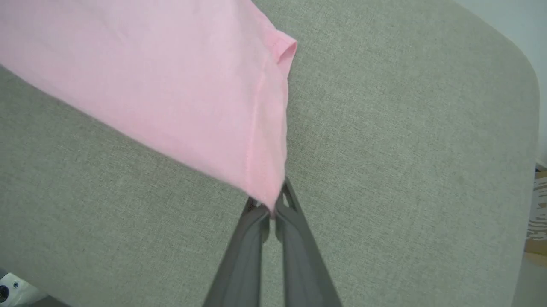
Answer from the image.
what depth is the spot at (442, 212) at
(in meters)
About 0.191 meters from the camera.
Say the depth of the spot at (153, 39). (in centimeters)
Roughly 15.4 centimeters from the viewpoint.
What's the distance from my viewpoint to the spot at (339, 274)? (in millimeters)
Maybe 170 millimeters.
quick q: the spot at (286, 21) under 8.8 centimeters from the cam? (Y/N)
N
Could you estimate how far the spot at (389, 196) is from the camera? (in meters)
The depth is 0.183 meters.
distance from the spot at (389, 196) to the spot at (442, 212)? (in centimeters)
Around 5.9 centimeters, point to point.
